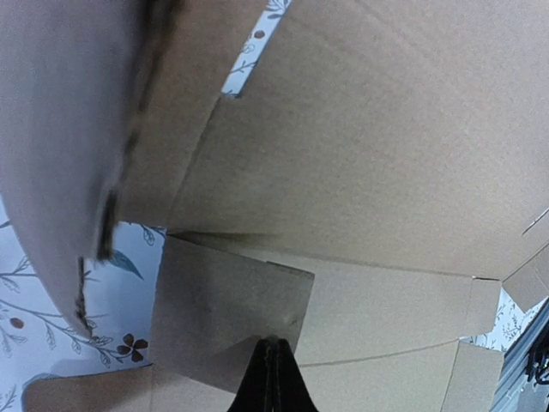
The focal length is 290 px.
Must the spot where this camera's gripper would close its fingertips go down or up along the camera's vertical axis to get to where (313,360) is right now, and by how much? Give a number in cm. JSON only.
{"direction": "down", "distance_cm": 3.2}

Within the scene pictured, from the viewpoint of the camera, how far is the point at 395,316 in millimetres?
165

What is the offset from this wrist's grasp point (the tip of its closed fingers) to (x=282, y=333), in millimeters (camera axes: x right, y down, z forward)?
(3, -8, 0)

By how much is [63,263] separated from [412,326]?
20.9 cm

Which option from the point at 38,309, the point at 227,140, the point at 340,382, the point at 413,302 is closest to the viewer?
the point at 227,140

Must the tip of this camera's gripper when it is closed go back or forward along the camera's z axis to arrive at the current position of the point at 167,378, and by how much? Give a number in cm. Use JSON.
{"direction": "forward", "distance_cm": 2.9}

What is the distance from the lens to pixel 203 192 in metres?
0.094

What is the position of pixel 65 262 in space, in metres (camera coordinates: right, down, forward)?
(-0.093, 0.027, 0.107)

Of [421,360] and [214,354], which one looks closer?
[214,354]

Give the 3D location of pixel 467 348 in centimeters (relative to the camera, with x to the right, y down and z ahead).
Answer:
(17.8, 13.3, 20.3)

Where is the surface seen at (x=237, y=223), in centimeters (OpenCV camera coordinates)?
(-1.3, 0.8, 10.8)

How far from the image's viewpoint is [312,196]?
0.103m

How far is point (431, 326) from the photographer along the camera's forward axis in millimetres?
182

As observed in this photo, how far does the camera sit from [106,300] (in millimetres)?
116

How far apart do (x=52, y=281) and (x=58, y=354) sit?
38 mm

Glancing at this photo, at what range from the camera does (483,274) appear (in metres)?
0.208

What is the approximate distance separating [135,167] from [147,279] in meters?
0.064

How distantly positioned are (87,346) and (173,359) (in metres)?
0.055

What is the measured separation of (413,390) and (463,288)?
0.094 meters

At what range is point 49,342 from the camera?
102mm

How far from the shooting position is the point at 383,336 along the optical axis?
161 mm

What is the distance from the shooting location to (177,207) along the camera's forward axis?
0.321 feet

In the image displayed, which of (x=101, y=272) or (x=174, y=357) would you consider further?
(x=101, y=272)

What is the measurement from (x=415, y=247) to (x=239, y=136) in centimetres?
11.9

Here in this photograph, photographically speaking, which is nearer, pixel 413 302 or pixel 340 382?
pixel 340 382

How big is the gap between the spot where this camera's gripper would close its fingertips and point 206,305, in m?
0.029

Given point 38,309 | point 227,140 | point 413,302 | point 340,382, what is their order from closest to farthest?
point 227,140 < point 38,309 < point 340,382 < point 413,302
